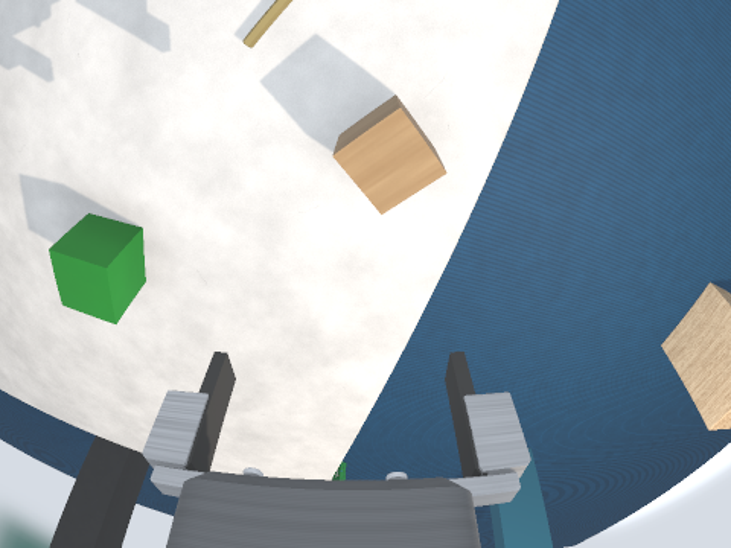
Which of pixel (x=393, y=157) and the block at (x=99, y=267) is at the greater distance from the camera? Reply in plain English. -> It would be the block at (x=99, y=267).
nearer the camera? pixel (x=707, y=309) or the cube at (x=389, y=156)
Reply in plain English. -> The closer one is the cube at (x=389, y=156).
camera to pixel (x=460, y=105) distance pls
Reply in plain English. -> About 19.9 centimetres from the camera.
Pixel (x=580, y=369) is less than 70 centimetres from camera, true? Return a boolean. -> False
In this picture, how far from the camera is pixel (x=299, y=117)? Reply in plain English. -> Estimated at 20.6 centimetres.
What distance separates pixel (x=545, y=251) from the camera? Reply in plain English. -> That's 122.9 centimetres.
